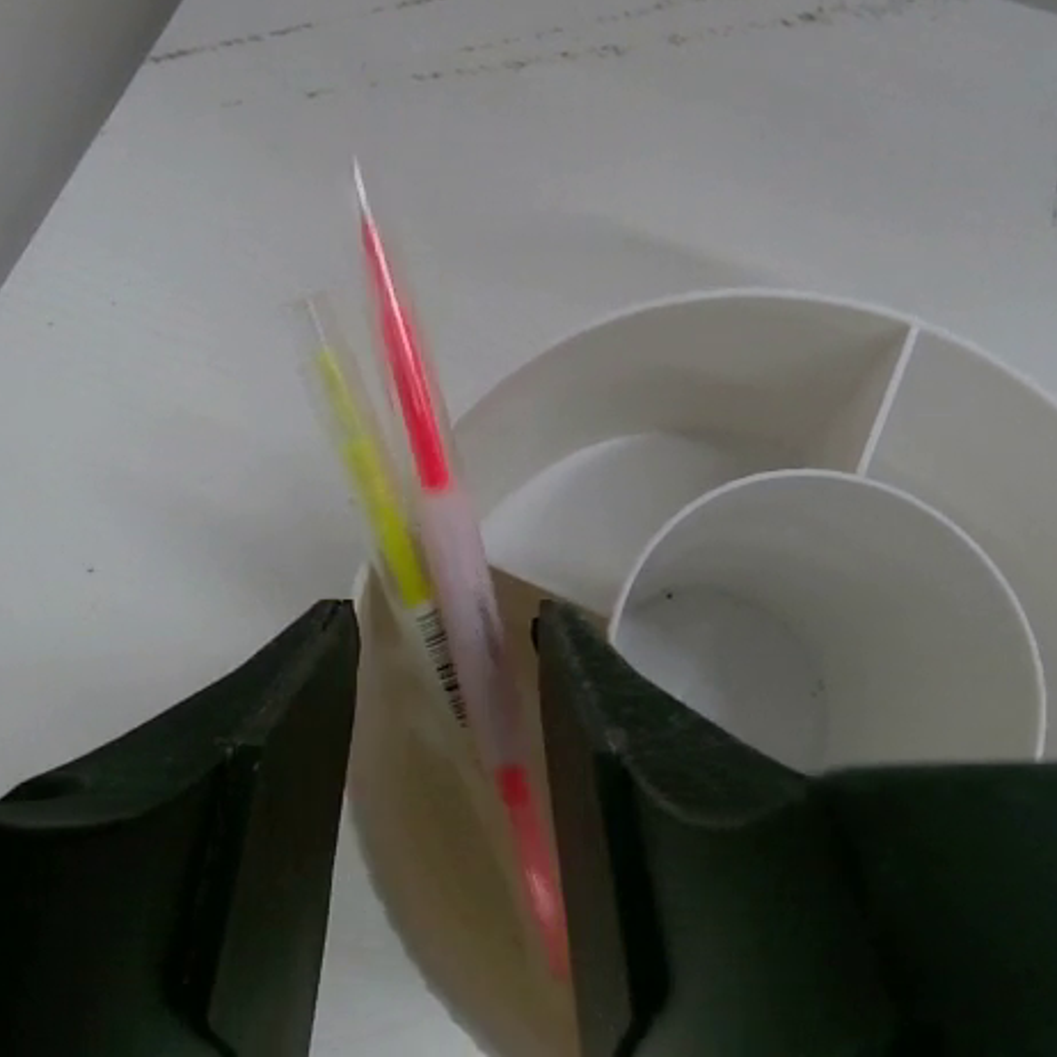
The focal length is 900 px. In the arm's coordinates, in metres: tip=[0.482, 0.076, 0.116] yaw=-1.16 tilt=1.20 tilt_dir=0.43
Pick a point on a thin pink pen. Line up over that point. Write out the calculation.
Thin pink pen: pixel (422, 428)
Where the gripper would land: (447, 618)
Offset right in the image ≈ -0.003 m
Offset up in the image ≈ 0.028 m
Image right, in the arm's axes = (cos(yaw), sin(yaw)) = (cos(-1.16), sin(-1.16)) = (0.399, -0.917)
Image up, in the arm's axes = (-sin(yaw), cos(yaw)) = (0.917, 0.399)
Move = offset right × image right + offset up × image up = -0.003 × (0.399, -0.917) + 0.028 × (0.917, 0.399) = (0.024, 0.014) m
Goal = tip + move = (0.482, 0.076) + (0.024, 0.014) = (0.506, 0.090) m
Length of the move = √(0.024² + 0.014²) = 0.028 m
Lined up to begin with (within 0.02 m)? 0.028 ≥ 0.02, so no
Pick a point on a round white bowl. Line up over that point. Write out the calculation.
Round white bowl: pixel (1026, 531)
Where the gripper would land: (447, 618)
Offset right in the image ≈ 0.108 m
Offset up in the image ≈ 0.018 m
Image right, in the arm's axes = (cos(yaw), sin(yaw)) = (cos(-1.16), sin(-1.16)) = (0.399, -0.917)
Image up, in the arm's axes = (-sin(yaw), cos(yaw)) = (0.917, 0.399)
Move = offset right × image right + offset up × image up = 0.108 × (0.399, -0.917) + 0.018 × (0.917, 0.399) = (0.060, -0.092) m
Goal = tip + move = (0.482, 0.076) + (0.060, -0.092) = (0.542, -0.016) m
Length of the move = √(0.060² + (-0.092)²) = 0.110 m
Lined up to begin with (within 0.02 m)? 0.110 ≥ 0.02, so no
